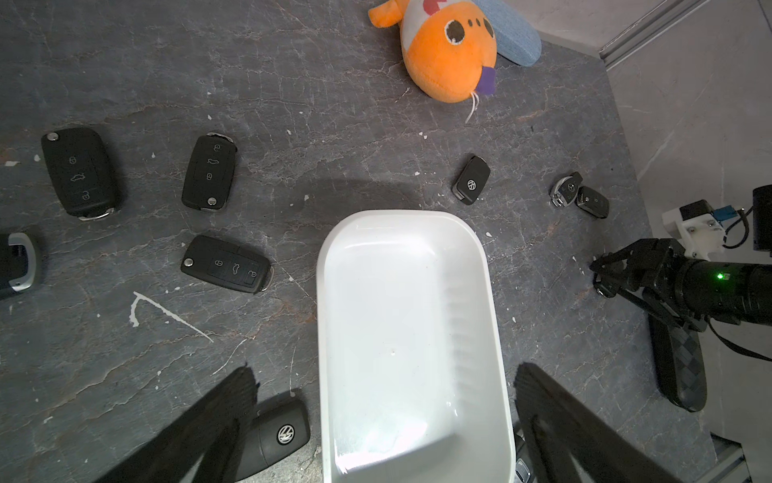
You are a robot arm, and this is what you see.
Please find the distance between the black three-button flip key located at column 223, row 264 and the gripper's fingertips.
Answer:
Approximately 19.0 centimeters.
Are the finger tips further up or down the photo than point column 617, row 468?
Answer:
Up.
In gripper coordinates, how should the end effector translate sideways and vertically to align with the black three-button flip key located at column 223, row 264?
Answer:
Left 13.5 centimeters, down 3.7 centimeters.
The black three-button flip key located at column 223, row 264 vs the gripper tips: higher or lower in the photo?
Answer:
Higher.
